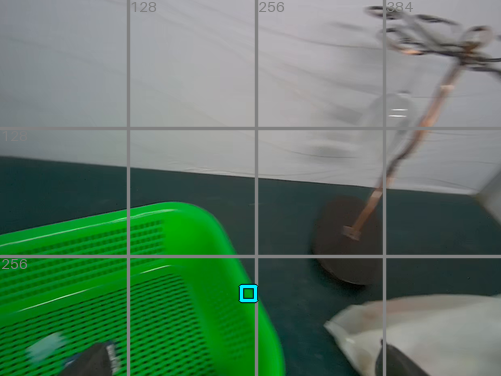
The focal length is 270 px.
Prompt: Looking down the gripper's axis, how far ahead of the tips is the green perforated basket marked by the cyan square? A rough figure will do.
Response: To be level with the green perforated basket marked by the cyan square, the gripper must still advance 16 centimetres.

